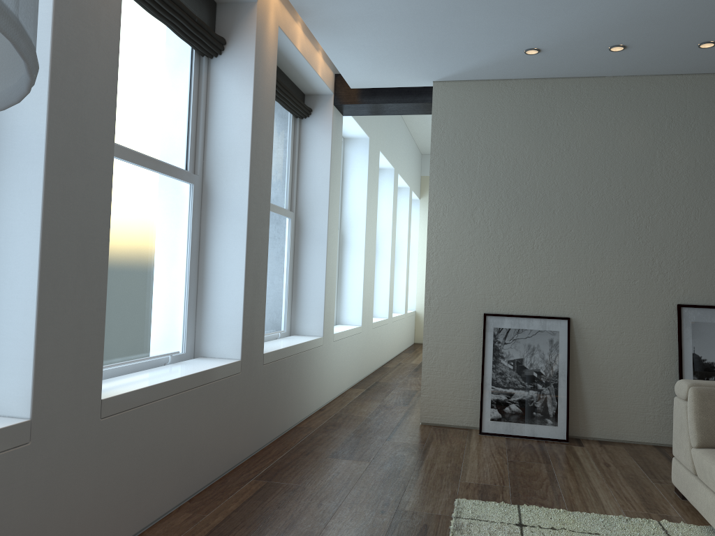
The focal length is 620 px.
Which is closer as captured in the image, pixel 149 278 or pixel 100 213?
pixel 100 213

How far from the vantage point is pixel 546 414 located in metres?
5.00

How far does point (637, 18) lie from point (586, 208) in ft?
5.17

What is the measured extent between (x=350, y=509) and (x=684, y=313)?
128 inches

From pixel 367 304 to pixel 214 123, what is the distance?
424cm

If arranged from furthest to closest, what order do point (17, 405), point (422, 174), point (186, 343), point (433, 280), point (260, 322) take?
point (422, 174)
point (433, 280)
point (260, 322)
point (186, 343)
point (17, 405)

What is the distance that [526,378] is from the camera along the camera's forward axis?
5.09 m

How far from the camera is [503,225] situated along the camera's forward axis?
17.3 ft

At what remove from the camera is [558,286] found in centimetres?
516

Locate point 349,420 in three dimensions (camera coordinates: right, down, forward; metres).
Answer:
(-0.07, 1.33, 5.39)

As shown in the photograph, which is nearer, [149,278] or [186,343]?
[149,278]

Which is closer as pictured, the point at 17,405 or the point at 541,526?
the point at 17,405

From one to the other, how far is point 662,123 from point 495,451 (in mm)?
2952

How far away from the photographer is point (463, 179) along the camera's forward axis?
17.6 ft

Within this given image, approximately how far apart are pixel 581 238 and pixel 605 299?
0.54 m

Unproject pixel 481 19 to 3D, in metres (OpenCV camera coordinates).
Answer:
(0.83, -1.66, 4.15)

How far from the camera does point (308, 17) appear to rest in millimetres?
4224

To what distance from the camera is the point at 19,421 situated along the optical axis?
212cm

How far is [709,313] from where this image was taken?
488 centimetres

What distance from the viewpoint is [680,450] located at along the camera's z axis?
3635 mm

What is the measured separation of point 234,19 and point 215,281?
1.71 metres

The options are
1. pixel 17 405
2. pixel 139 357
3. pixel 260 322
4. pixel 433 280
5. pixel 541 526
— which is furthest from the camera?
pixel 433 280

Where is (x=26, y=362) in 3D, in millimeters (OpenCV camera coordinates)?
(-1154, 330, 2162)
